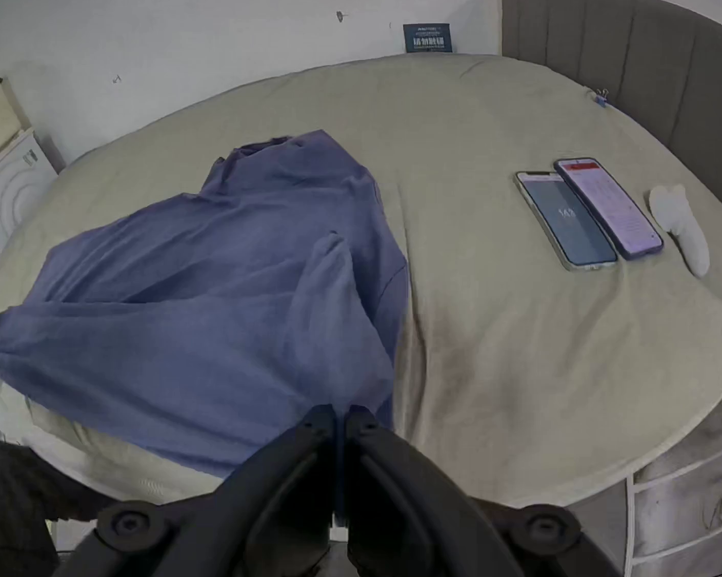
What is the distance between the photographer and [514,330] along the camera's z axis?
0.197 metres

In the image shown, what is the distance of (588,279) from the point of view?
21.0cm

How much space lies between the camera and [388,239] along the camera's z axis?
9.36 inches

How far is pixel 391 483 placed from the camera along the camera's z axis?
2.50 inches

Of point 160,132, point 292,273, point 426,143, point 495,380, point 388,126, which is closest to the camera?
point 495,380

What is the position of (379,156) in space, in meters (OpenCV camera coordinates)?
(0.025, -0.170, 0.349)

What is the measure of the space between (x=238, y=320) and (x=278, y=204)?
12.9cm

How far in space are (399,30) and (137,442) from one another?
126.6 cm

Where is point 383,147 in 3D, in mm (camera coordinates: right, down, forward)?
(32, -188, 361)

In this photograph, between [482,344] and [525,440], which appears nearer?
[525,440]

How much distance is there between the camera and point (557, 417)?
15.5 cm

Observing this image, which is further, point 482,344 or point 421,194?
point 421,194

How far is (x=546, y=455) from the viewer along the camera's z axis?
0.143 meters

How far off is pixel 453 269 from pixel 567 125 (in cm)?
38.1

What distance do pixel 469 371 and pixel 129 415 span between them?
10.20 inches

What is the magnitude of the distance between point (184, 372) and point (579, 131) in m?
0.596

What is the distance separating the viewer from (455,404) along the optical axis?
0.175 metres

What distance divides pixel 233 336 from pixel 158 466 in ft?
0.412

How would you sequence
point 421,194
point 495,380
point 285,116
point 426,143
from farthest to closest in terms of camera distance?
point 285,116 → point 426,143 → point 421,194 → point 495,380

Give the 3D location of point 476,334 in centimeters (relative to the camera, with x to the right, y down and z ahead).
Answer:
(8.4, 3.3, 20.0)

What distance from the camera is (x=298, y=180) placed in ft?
0.986

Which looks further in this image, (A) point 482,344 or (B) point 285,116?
(B) point 285,116

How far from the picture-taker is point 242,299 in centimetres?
21.4
